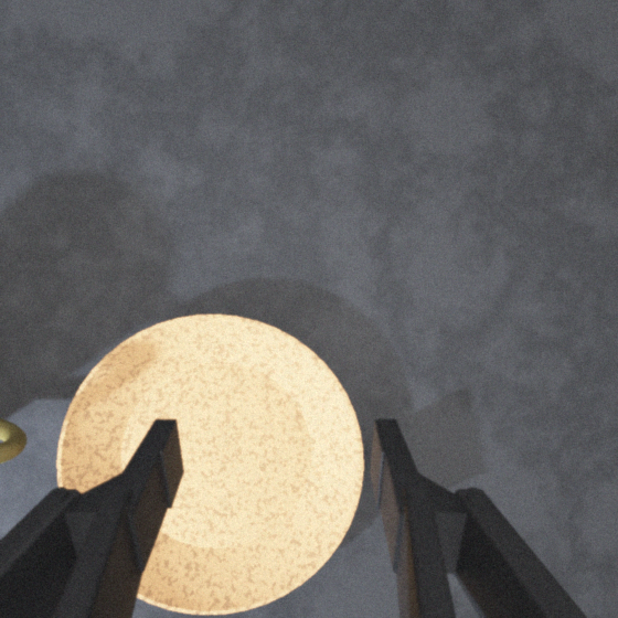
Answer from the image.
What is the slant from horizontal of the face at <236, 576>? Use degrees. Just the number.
30
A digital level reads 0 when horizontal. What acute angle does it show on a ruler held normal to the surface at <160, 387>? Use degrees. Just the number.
89
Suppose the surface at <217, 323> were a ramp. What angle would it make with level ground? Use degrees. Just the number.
37
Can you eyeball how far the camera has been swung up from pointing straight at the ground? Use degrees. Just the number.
3
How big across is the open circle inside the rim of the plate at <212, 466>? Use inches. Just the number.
6.8
